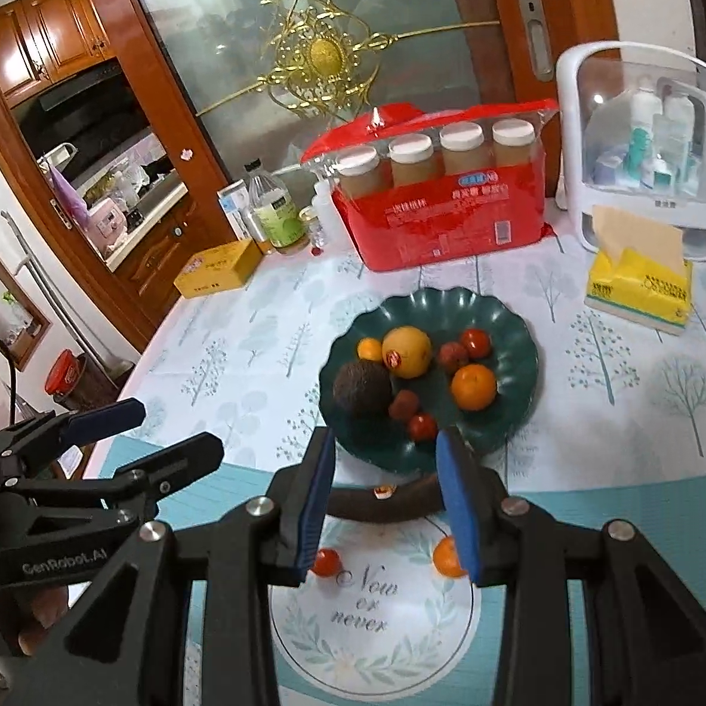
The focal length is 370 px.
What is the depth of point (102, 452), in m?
0.475
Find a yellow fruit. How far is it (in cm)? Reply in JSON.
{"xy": [408, 352], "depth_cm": 37.2}
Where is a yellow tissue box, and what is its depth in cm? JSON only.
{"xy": [219, 268], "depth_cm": 64.1}
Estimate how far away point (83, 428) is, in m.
0.150
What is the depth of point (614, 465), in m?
0.275
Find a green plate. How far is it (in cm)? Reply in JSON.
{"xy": [378, 441], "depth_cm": 35.9}
